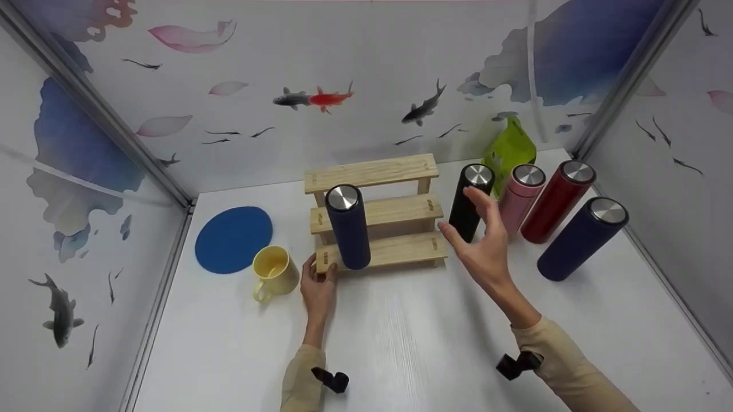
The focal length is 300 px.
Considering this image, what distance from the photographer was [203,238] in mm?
819

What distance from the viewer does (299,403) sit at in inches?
19.76

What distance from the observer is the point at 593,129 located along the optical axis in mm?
833

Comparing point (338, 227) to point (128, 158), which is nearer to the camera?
point (338, 227)

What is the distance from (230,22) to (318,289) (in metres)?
0.544

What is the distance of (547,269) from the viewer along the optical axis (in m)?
0.676

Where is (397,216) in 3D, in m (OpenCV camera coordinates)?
(0.081, 0.024, 0.672)

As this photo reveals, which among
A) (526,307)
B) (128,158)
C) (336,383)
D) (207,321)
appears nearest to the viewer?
(526,307)

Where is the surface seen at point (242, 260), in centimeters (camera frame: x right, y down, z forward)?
(-30.3, 14.1, 78.0)

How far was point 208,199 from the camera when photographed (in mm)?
905

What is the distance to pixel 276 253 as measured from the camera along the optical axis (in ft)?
2.208

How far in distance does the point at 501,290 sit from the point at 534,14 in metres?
0.555

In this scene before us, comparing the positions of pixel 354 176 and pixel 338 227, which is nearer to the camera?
pixel 338 227

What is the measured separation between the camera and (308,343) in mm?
561

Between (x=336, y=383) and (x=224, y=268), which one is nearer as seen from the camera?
(x=336, y=383)

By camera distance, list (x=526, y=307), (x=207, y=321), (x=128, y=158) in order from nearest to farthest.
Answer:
(x=526, y=307) → (x=207, y=321) → (x=128, y=158)

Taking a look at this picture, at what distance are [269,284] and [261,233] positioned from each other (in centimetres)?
17.8

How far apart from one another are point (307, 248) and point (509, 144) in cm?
57.9

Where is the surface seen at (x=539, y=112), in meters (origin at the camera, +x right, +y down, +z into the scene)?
(0.471, -0.246, 0.803)

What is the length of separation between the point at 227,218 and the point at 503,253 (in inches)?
28.13

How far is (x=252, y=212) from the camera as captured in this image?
0.862 metres

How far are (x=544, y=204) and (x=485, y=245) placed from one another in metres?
0.313

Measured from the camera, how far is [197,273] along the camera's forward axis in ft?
2.503
